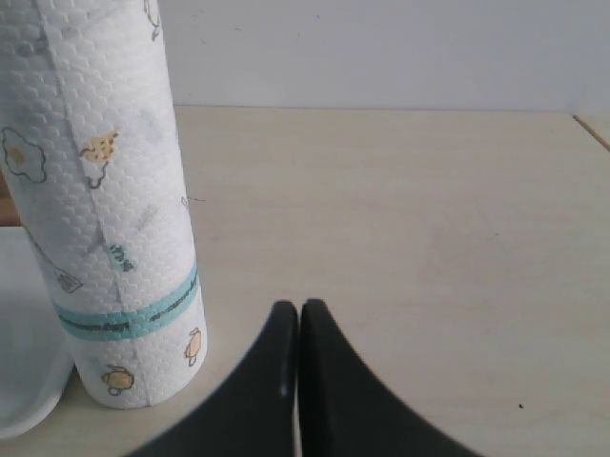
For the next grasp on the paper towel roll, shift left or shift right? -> left
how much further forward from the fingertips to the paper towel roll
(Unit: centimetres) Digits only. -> 9.5
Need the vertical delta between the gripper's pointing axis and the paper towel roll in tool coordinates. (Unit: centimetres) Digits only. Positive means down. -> -1.9
